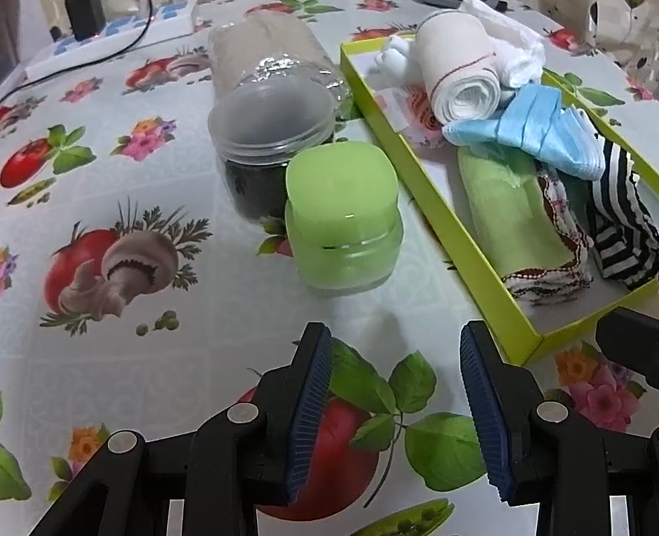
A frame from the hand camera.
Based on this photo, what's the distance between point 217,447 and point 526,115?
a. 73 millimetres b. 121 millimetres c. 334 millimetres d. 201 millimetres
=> d. 201 millimetres
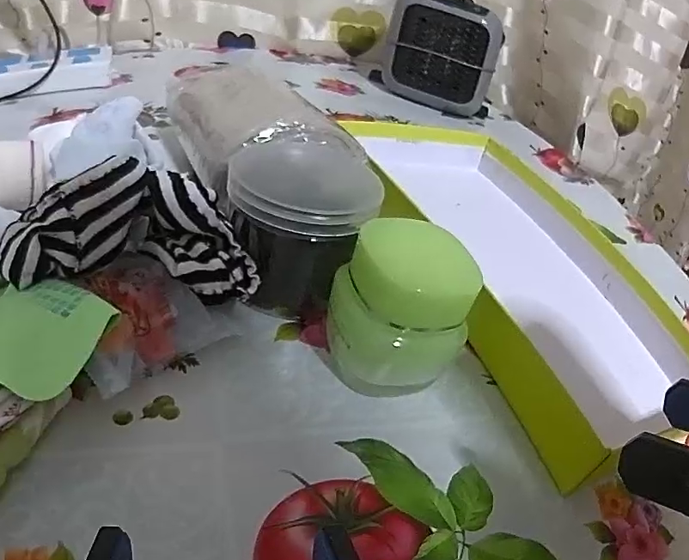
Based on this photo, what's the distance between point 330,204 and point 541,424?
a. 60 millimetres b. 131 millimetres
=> b. 131 millimetres
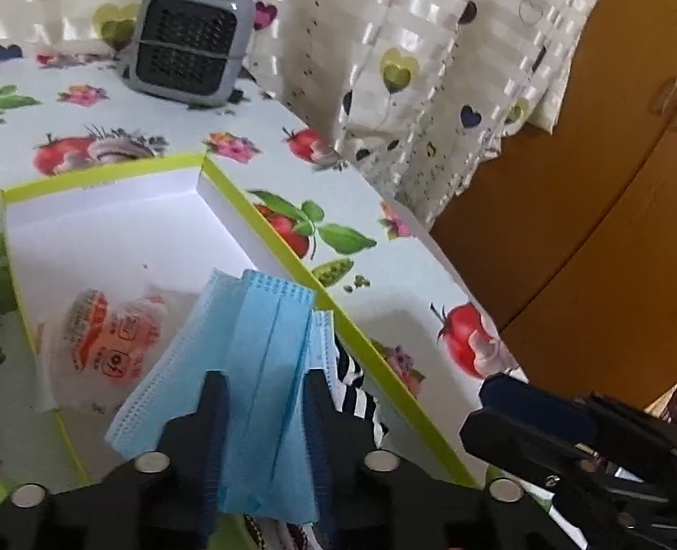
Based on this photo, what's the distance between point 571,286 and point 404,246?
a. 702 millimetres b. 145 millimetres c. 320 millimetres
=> a. 702 millimetres
